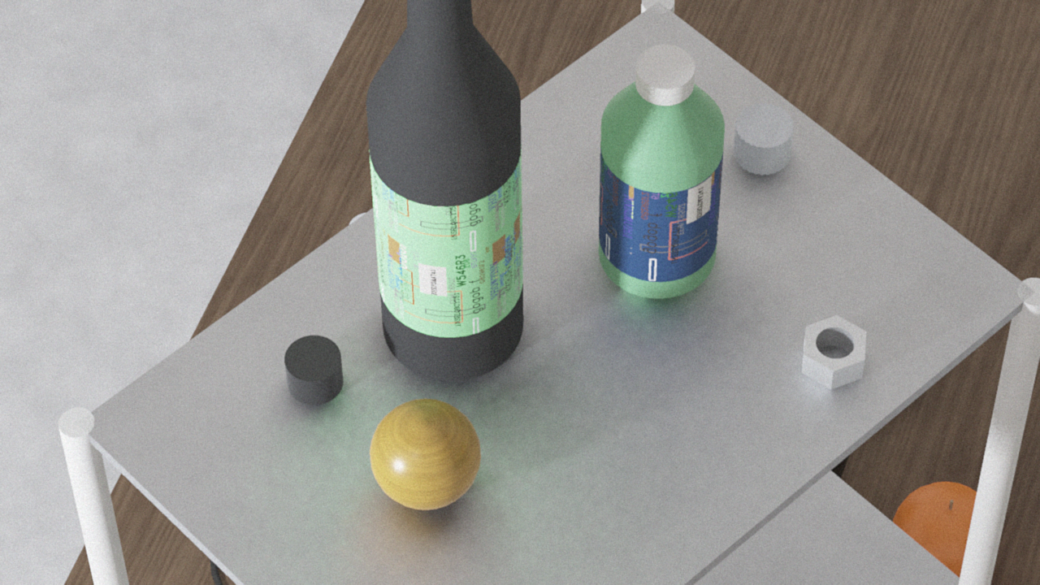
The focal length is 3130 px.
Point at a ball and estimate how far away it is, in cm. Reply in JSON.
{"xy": [425, 454], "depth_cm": 157.5}
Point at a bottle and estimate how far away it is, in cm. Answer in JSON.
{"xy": [660, 179], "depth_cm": 161.3}
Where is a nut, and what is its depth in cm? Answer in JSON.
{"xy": [838, 337], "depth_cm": 167.0}
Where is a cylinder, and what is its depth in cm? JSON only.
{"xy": [314, 370], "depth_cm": 164.3}
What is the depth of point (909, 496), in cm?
230.2
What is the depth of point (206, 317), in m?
2.47
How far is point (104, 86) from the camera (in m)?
3.45
